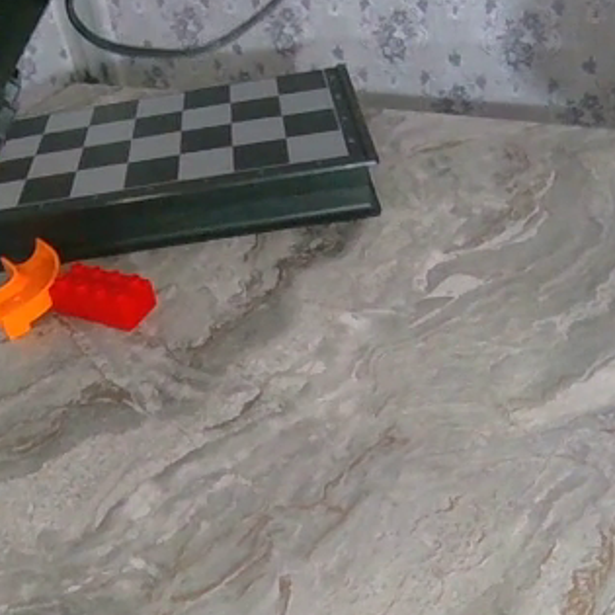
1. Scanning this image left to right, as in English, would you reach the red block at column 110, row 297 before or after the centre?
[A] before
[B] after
[A] before
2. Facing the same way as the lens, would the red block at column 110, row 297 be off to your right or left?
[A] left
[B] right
[A] left
